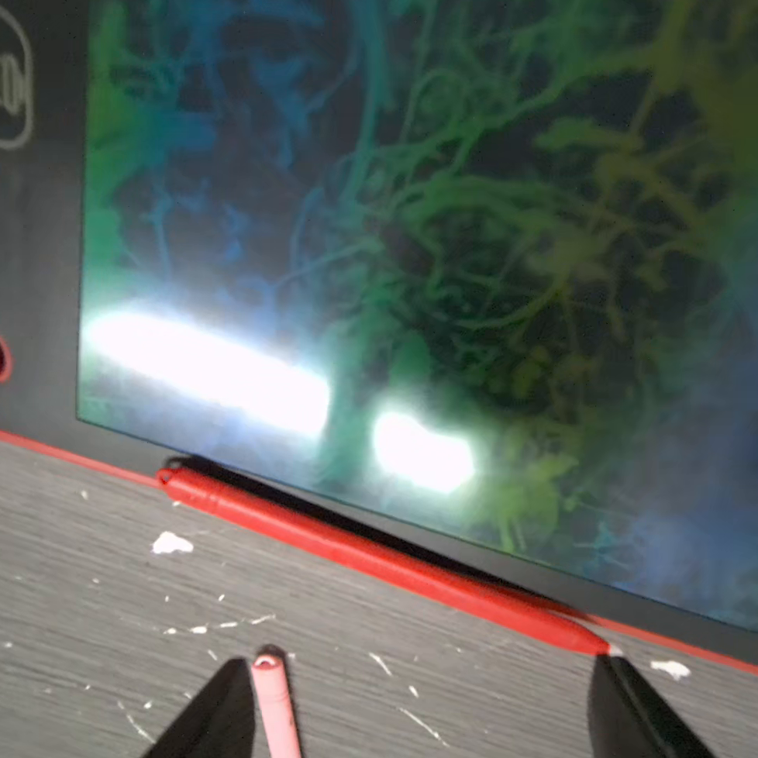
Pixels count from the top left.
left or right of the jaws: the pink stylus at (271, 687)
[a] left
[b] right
[a]
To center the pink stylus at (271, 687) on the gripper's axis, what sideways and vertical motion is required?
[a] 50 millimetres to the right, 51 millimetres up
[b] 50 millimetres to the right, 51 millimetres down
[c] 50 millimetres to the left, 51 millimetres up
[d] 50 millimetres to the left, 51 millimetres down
[d]
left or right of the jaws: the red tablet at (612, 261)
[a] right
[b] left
[a]
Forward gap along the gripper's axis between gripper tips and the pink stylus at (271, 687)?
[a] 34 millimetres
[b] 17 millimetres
[a]
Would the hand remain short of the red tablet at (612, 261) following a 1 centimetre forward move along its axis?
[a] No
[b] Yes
[b]
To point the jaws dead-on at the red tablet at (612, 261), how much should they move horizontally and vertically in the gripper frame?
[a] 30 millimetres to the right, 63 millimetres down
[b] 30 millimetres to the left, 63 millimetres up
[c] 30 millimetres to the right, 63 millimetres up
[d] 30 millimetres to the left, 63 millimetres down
[c]
